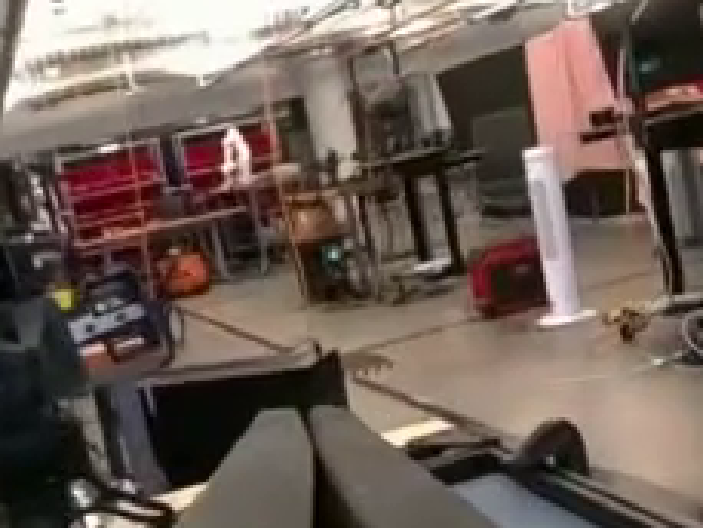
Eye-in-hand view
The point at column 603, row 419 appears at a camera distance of 3.51 metres.
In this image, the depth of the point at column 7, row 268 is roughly 0.60 metres.
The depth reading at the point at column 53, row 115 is 4.96 metres.
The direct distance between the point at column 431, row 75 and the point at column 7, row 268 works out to 4.96 metres.
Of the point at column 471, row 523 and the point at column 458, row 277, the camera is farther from the point at column 458, row 277.
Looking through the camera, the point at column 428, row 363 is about 4.60 metres away.
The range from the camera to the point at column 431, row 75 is 5.42 metres.
